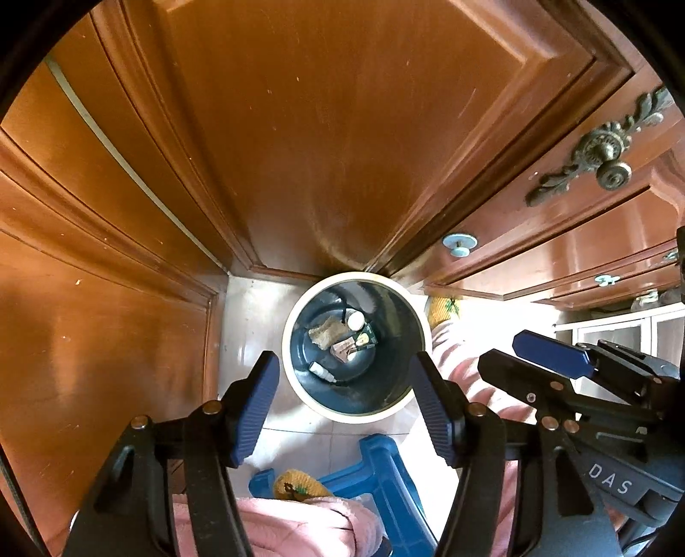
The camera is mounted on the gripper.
Measured from the camera, is the wooden cabinets seen at (300,129) farther than the point at (316,228)? -> Nope
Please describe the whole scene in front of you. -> I'm looking down at a round bin with a pale rim and a dark inside, which has a few small pieces of litter at the bottom. Glossy reddish-brown wooden panels and drawers surround it, one with an ornate metal knob. Below are a light tiled floor, something blue and plastic, and part of a person in pink clothing, while black gripper jaws reach in from the bottom and right.
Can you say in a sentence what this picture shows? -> It shows a view down past wooden furniture to a round bin with a few pieces of litter in it, standing on a tiled floor.
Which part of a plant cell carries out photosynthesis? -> The chloroplast.
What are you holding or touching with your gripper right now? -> Nothing, as far as I can see.
